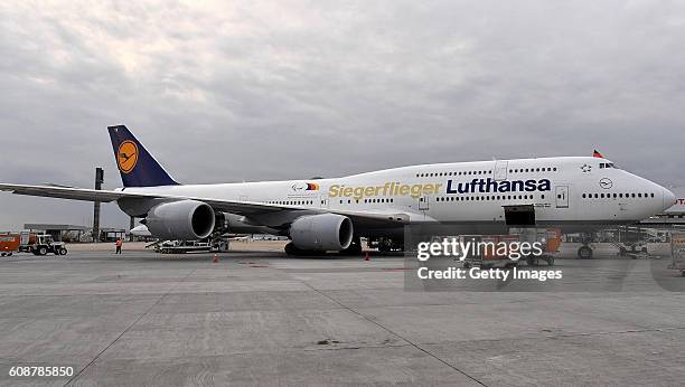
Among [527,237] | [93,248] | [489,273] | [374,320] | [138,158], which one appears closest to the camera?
[374,320]

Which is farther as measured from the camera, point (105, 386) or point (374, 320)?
point (374, 320)

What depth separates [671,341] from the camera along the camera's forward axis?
555 centimetres

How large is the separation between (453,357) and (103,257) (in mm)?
23143

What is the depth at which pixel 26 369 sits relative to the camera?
14.8 ft

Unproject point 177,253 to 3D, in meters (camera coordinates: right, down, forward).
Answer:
(-10.08, 3.66, 31.67)

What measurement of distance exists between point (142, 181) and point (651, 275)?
26.6 meters

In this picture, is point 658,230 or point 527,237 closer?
point 527,237

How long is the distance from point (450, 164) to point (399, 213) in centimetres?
311

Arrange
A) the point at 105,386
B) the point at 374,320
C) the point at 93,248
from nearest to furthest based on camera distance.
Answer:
the point at 105,386 → the point at 374,320 → the point at 93,248

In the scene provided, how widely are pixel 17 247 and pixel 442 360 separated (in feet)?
103

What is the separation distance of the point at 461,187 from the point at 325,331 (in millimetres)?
16273

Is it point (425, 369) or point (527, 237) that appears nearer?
point (425, 369)

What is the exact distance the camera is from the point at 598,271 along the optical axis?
14.2 m

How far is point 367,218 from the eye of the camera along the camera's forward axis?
874 inches

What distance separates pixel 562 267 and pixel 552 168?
630cm

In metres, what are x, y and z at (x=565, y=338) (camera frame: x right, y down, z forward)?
(2.45, 1.59, 5.70)

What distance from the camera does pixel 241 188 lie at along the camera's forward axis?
93.6 feet

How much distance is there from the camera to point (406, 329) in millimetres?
6273

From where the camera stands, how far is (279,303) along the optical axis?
8484mm

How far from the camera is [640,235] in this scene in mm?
21062

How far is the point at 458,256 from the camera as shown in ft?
61.4

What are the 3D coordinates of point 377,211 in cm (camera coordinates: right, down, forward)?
(157, 82, 2317)
